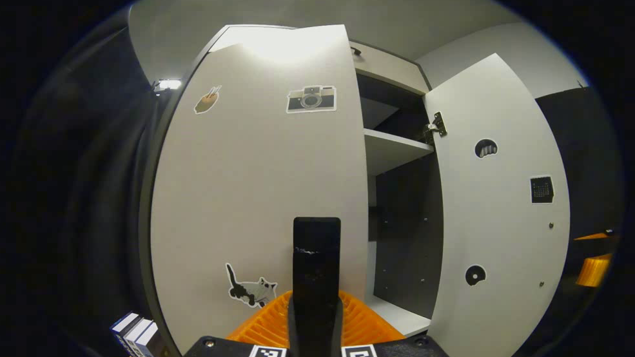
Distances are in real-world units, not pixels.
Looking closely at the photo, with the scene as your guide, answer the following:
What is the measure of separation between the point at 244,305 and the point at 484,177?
0.400 meters

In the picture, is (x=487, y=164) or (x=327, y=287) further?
(x=487, y=164)

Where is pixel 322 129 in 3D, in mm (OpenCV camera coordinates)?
(6, -61, 218)

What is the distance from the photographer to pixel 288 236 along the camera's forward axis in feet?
0.615

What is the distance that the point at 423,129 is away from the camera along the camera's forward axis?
418mm

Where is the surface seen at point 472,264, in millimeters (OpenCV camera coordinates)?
(263, 154, 245)

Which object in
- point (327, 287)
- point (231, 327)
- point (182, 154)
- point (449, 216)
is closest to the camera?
point (327, 287)

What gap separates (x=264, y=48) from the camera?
0.299m

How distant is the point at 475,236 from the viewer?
0.258 meters

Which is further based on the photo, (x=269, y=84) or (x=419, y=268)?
(x=419, y=268)

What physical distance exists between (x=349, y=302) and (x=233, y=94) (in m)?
0.305

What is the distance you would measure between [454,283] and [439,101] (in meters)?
0.419

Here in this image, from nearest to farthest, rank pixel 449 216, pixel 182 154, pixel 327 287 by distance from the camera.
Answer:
1. pixel 327 287
2. pixel 182 154
3. pixel 449 216

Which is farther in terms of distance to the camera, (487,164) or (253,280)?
(487,164)

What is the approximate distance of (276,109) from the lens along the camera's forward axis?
0.239 m

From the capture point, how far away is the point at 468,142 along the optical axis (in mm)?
296

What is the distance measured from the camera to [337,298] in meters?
0.114

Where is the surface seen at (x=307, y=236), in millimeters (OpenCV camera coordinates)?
(-6, 43, 130)

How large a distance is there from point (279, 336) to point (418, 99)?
1.823 ft

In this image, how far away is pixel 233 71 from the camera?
0.898 feet

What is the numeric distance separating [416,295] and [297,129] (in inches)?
18.68

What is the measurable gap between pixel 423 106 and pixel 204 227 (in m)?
0.514

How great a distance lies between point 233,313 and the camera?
166 millimetres
